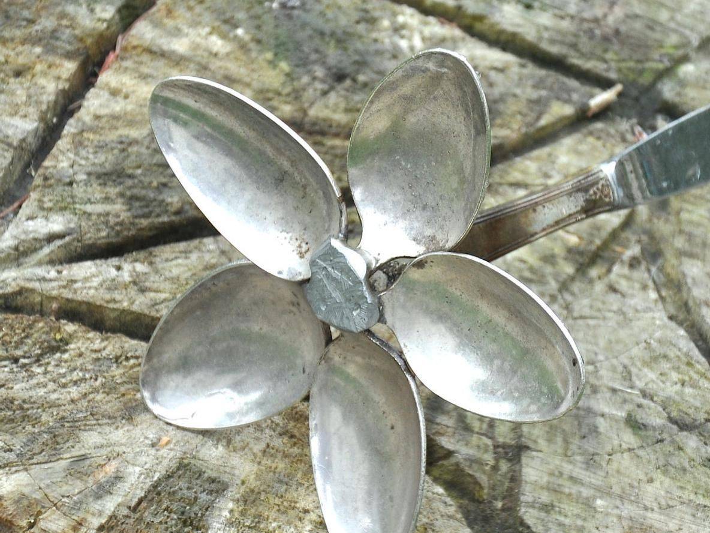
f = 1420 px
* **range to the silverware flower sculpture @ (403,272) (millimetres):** 458
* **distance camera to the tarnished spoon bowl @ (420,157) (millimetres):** 463
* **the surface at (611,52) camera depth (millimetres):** 603
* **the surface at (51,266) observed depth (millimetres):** 491
